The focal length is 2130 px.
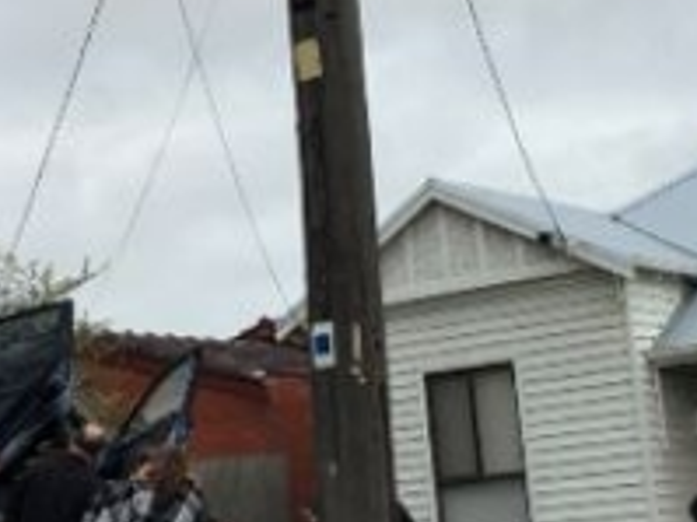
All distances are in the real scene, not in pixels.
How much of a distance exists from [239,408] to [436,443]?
6.35 m

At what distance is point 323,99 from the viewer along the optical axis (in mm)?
9059

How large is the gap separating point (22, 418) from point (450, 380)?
9.70m

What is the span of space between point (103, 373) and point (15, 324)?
12194mm

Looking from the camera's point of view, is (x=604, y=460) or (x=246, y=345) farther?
(x=246, y=345)

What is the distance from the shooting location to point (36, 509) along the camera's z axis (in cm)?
1082

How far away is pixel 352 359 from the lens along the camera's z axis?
902cm

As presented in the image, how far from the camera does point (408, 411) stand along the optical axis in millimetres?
21821

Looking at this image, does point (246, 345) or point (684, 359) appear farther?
point (246, 345)

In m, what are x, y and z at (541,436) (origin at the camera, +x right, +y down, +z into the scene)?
(1.86, 1.69, 20.96)

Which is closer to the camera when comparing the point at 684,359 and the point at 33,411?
the point at 33,411

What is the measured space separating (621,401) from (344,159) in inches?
468

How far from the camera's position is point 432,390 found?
857 inches

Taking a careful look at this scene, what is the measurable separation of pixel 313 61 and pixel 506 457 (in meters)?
12.7

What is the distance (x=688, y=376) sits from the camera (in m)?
21.3

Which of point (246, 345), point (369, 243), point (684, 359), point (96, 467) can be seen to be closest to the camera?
point (369, 243)

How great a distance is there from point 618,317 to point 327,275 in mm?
11873

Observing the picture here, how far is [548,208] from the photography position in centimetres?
2163

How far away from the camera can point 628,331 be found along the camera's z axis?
808 inches

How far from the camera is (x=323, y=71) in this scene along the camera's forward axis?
908 cm

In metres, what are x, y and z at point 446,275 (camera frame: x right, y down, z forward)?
(0.98, 0.14, 21.53)

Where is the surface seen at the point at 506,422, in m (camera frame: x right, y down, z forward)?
(1.55, 1.59, 21.33)

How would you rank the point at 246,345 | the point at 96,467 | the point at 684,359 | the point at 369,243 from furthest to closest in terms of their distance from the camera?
the point at 246,345
the point at 684,359
the point at 96,467
the point at 369,243
